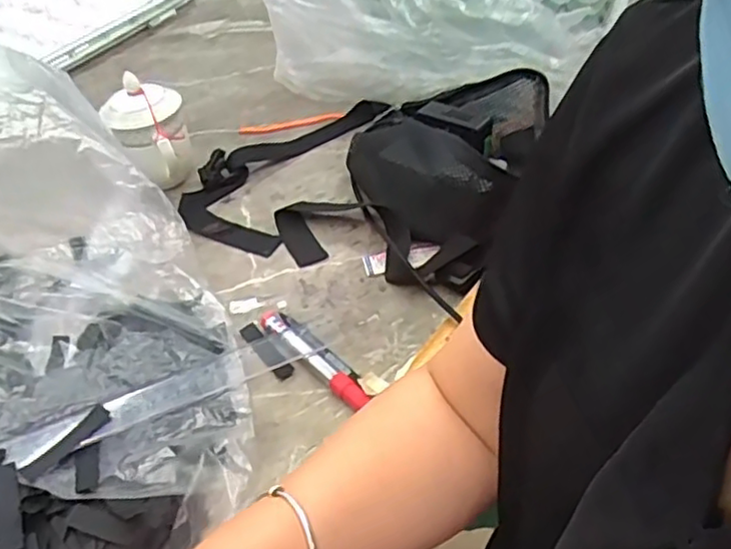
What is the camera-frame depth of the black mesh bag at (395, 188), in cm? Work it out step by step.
Edges: (181, 195), (507, 195)
Actual size parallel to the image plane ≈ 34.3 cm
Size in the image = 507 - 181 = 326 px
Focal length ≈ 660 px
Distance = focal length · actual size / size in the image = 660 · 34.3 / 326 = 69.4 cm
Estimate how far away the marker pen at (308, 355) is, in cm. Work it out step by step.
Edges: (266, 312), (366, 404)
Actual size parallel to the image plane ≈ 11.2 cm
Size in the image = √((366 - 266)² + (404 - 312)²) = 136 px
Distance = focal length · actual size / size in the image = 660 · 11.2 / 136 = 54.4 cm
